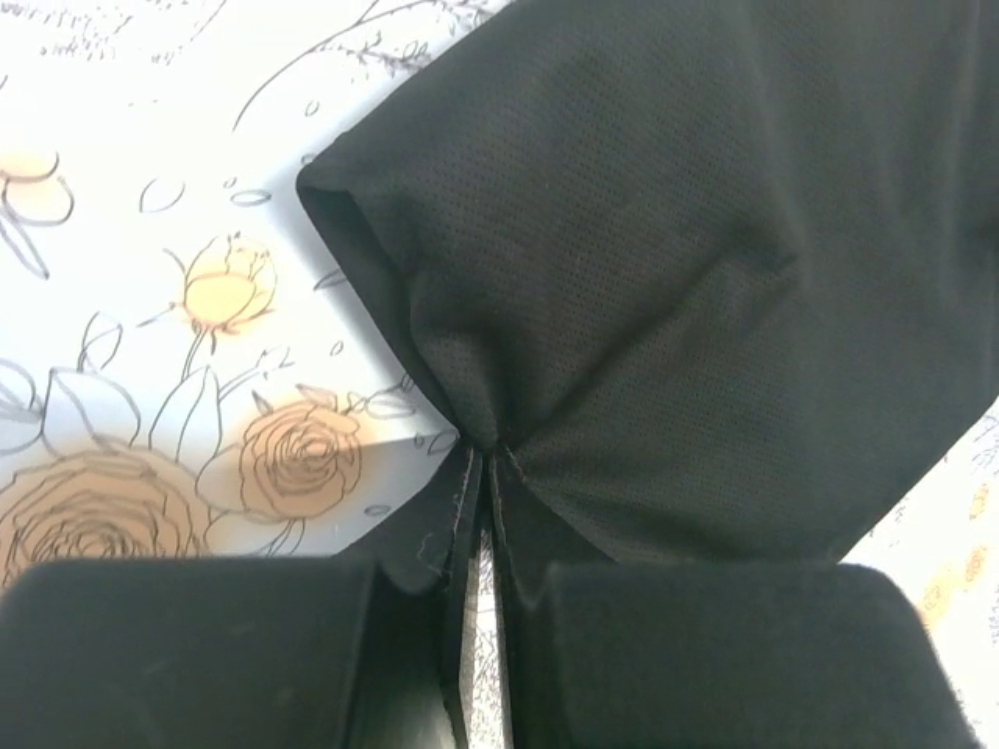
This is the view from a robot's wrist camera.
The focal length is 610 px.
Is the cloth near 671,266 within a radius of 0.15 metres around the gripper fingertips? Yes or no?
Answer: yes
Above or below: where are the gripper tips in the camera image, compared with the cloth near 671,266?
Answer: below
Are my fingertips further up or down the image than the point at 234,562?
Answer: up
